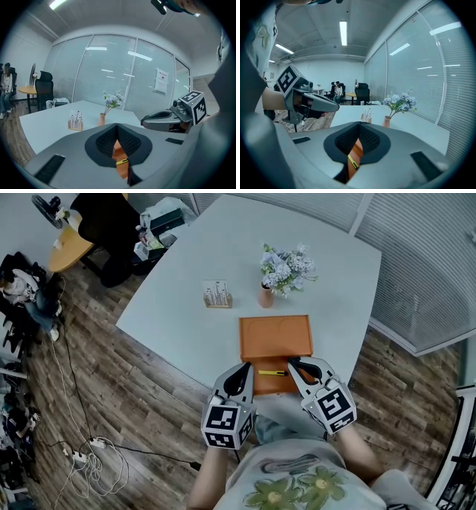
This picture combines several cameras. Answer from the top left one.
In the actual world, the spot at pixel column 110, row 84 is how far from the spot at pixel column 140, row 56?
~90.4 cm.
Determine whether the spot at pixel column 110, row 84 is located at a distance greater than 80 cm from the camera.
Yes.
How far is the spot at pixel column 138, row 53 located from the spot at pixel column 88, row 96?
~140.1 cm.
